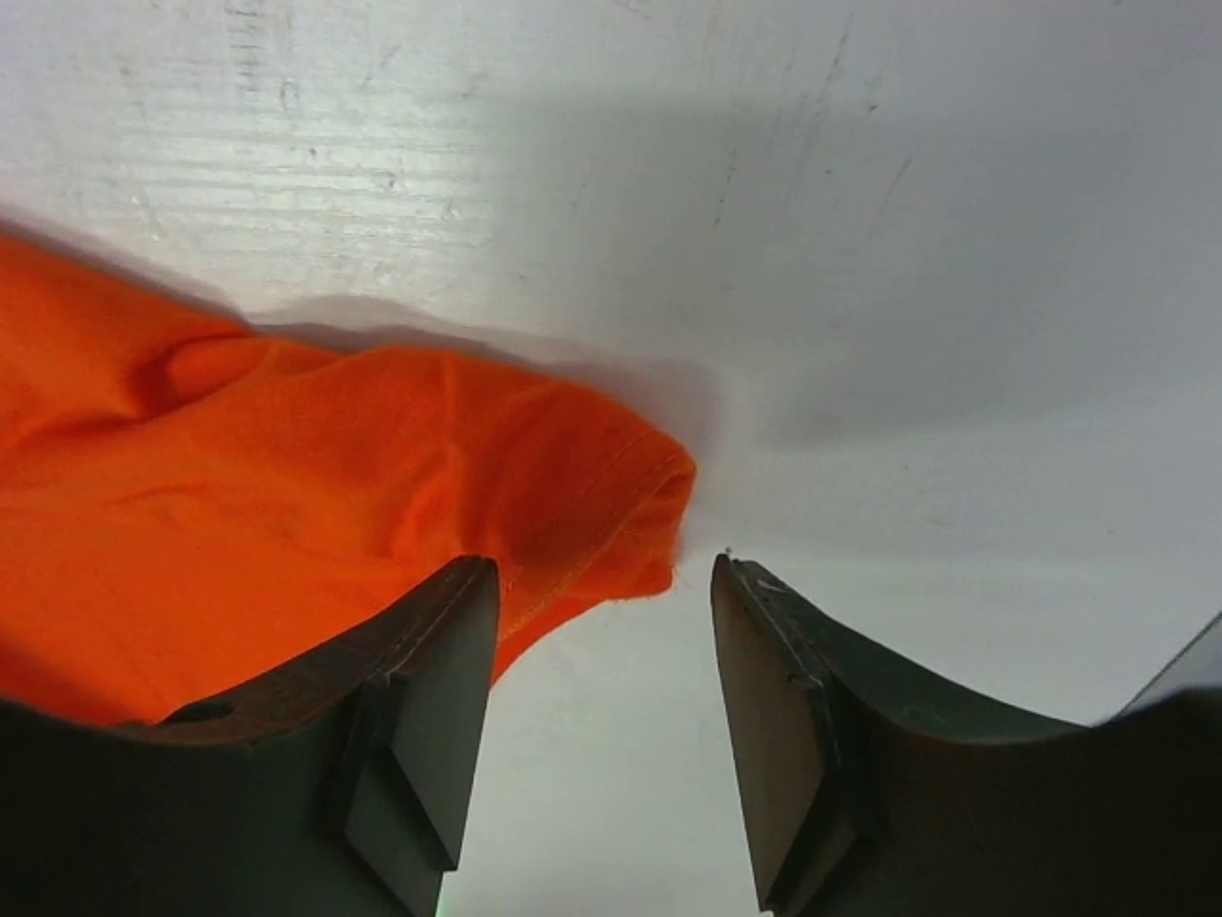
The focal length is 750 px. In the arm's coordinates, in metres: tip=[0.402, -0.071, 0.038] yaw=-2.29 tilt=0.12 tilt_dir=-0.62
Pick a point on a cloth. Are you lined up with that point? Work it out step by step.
Cloth: at (222, 491)
Where the gripper would land: (594, 492)
Offset right in the picture: about -0.081 m
Offset up in the picture: about 0.000 m
Picture right, in the arm's axes = (cos(yaw), sin(yaw)) = (cos(-2.29), sin(-2.29)) = (-0.659, -0.752)
Picture up, in the arm's axes = (-sin(yaw), cos(yaw)) = (0.752, -0.659)
Move = offset right * picture right + offset up * picture up = -0.081 * (-0.659, -0.752) + 0.000 * (0.752, -0.659) = (0.053, 0.061) m
Goal = tip + move = (0.402, -0.071) + (0.053, 0.061) = (0.455, -0.010) m
Length of the move = sqrt(0.053^2 + 0.061^2) = 0.081 m
Lined up (within 0.02 m)? 0.081 >= 0.02, so no
